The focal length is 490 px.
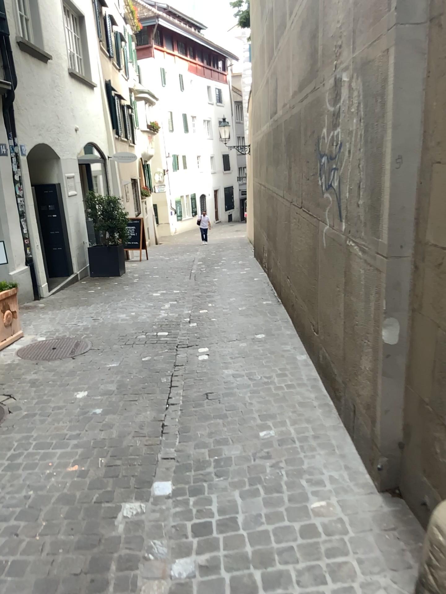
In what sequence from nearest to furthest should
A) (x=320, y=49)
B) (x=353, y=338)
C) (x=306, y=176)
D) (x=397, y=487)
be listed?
1. (x=397, y=487)
2. (x=353, y=338)
3. (x=320, y=49)
4. (x=306, y=176)

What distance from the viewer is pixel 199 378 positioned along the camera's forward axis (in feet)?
12.9

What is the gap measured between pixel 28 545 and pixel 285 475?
4.07 feet

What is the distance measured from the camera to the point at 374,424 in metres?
2.28

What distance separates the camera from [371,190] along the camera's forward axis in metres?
2.21

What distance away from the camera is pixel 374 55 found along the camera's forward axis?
2.07 meters

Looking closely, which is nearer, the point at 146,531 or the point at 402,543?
the point at 402,543

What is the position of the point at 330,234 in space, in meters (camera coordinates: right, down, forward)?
(0.69, -0.36, 3.16)

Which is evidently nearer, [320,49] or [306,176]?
[320,49]

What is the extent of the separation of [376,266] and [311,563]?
1.27 m

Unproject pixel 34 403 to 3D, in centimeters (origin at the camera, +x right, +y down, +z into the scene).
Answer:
(-137, 83, 361)

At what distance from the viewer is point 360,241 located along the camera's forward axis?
2.41 m

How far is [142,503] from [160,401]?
117cm

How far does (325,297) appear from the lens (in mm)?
3352

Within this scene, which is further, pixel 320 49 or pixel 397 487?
pixel 320 49

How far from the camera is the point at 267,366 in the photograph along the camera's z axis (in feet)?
13.3

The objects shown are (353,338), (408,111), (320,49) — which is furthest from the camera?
(320,49)

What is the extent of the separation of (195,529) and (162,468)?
0.56 metres

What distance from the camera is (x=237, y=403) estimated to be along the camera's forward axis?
3434 mm

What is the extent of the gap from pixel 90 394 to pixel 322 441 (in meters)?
1.81

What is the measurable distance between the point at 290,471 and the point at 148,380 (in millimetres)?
1690

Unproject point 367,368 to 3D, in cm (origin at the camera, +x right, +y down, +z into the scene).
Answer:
(68, 37, 231)

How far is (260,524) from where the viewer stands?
7.17 ft
